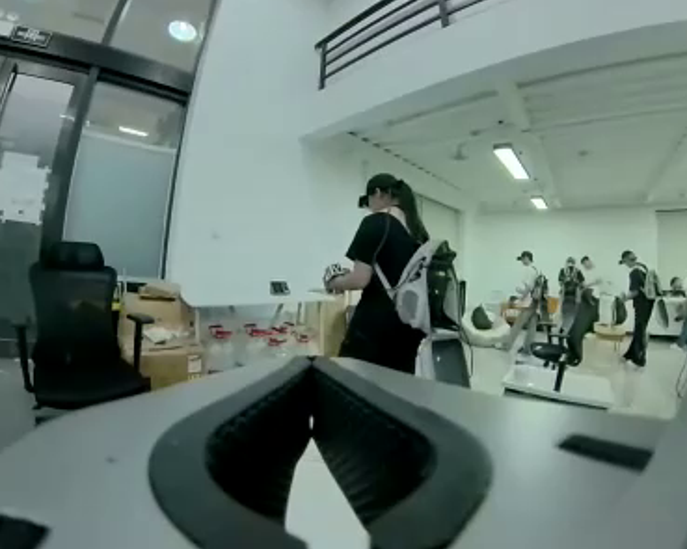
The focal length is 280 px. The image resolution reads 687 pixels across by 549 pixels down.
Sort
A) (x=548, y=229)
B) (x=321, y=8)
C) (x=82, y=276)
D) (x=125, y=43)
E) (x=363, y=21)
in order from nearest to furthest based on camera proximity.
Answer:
(x=82, y=276)
(x=125, y=43)
(x=363, y=21)
(x=321, y=8)
(x=548, y=229)

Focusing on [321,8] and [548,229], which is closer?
[321,8]

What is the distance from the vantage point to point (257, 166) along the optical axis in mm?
2466

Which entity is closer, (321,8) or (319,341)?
(319,341)

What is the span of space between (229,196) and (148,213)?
76.7 cm

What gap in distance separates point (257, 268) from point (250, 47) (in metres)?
2.291

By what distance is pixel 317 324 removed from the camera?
2.541m

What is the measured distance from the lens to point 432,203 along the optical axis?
198.92 inches

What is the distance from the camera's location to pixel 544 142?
2.822m

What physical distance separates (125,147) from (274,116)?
1479 mm

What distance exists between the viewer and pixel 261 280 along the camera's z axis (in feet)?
8.794

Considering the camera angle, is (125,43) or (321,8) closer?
(125,43)

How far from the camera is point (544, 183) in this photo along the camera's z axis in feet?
13.886

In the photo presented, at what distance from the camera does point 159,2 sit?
1632mm

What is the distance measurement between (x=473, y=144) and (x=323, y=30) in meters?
2.407

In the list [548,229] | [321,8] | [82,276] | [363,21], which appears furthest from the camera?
[548,229]

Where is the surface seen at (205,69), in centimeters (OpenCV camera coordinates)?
(-123.3, -183.1, 192.5)

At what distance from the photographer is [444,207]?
5368 mm

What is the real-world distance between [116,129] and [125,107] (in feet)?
0.761

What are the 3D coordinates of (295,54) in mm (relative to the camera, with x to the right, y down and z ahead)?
(-501, -2452, 2519)

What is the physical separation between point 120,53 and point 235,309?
252.0 centimetres

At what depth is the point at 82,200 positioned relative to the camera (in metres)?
1.687

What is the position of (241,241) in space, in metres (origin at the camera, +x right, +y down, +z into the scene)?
(-0.944, -0.294, 2.472)
